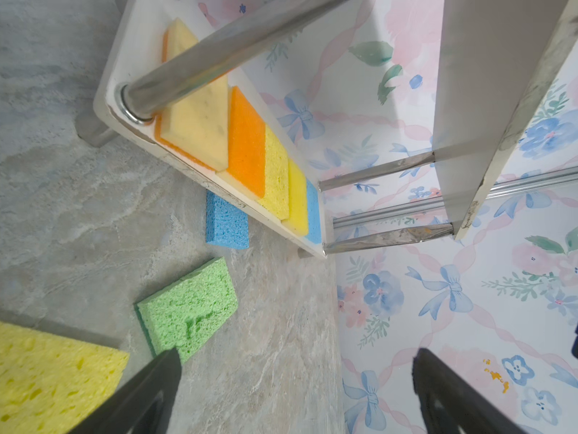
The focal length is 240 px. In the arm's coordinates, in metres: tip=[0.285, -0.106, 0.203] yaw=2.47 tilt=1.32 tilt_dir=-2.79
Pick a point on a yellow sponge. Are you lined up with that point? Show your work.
Yellow sponge: pixel (35, 380)
Spot straight below the gripper: (52, 366)
Error right in the picture ≈ -0.006 m
Error up in the picture ≈ -0.007 m
Picture right, in the arm's axes = (cos(yaw), sin(yaw)) = (cos(2.47), sin(2.47)) = (-0.783, 0.622)
Picture up, in the arm's axes = (-sin(yaw), cos(yaw)) = (-0.622, -0.783)
Move = error right × picture right + error up × picture up = -0.006 × (-0.783, 0.622) + (-0.007) × (-0.622, -0.783) = (0.009, 0.002) m
Goal = tip + move = (0.285, -0.106) + (0.009, 0.002) = (0.294, -0.104) m
Length of the move = √(0.009² + 0.002²) = 0.009 m
Lined up (within 0.02 m)? 0.009 < 0.02, so yes
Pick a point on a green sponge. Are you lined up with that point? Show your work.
Green sponge: pixel (184, 312)
Spot straight below the gripper: (52, 366)
Error right in the picture ≈ 0.095 m
Error up in the picture ≈ 0.046 m
Picture right, in the arm's axes = (cos(yaw), sin(yaw)) = (cos(2.47), sin(2.47)) = (-0.783, 0.622)
Picture up, in the arm's axes = (-sin(yaw), cos(yaw)) = (-0.622, -0.783)
Move = error right × picture right + error up × picture up = 0.095 × (-0.783, 0.622) + 0.046 × (-0.622, -0.783) = (-0.103, 0.023) m
Goal = tip + move = (0.285, -0.106) + (-0.103, 0.023) = (0.182, -0.083) m
Length of the move = √((-0.103)² + 0.023²) = 0.106 m
Lined up (within 0.02 m)? 0.106 ≥ 0.02, so no
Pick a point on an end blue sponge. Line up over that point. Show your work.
End blue sponge: pixel (225, 219)
Spot straight below the gripper: (52, 366)
Error right in the picture ≈ 0.134 m
Error up in the picture ≈ 0.172 m
Picture right, in the arm's axes = (cos(yaw), sin(yaw)) = (cos(2.47), sin(2.47)) = (-0.783, 0.622)
Picture up, in the arm's axes = (-sin(yaw), cos(yaw)) = (-0.622, -0.783)
Move = error right × picture right + error up × picture up = 0.134 × (-0.783, 0.622) + 0.172 × (-0.622, -0.783) = (-0.212, -0.051) m
Goal = tip + move = (0.285, -0.106) + (-0.212, -0.051) = (0.073, -0.157) m
Length of the move = √((-0.212)² + (-0.051)²) = 0.218 m
Lined up already (within 0.02 m)? 0.218 ≥ 0.02, so no
